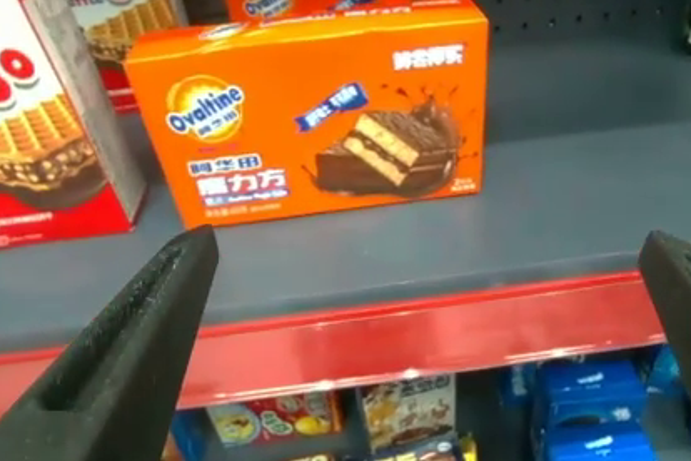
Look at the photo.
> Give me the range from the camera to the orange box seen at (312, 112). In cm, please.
Roughly 27.6 centimetres
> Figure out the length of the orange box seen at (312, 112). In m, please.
Roughly 0.171 metres
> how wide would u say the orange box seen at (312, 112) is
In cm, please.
Roughly 10.1 centimetres
